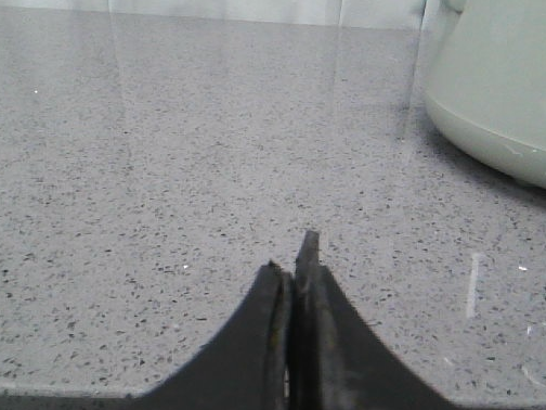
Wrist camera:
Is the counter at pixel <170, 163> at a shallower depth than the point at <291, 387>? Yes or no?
no
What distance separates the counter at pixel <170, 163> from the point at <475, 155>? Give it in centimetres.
19.1 centimetres
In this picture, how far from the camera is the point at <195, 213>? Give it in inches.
11.3 inches
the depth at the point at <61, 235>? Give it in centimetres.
26.5 centimetres
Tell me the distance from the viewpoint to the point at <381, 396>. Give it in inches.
2.7 inches
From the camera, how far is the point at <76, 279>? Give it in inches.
9.3 inches
